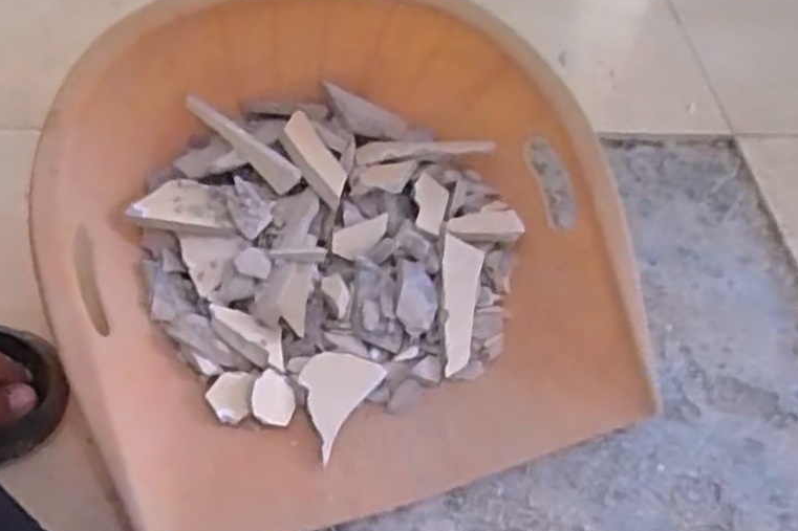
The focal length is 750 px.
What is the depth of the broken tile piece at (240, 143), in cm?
62.0
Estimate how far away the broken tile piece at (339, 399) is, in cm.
55.4
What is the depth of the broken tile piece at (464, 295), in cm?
58.8
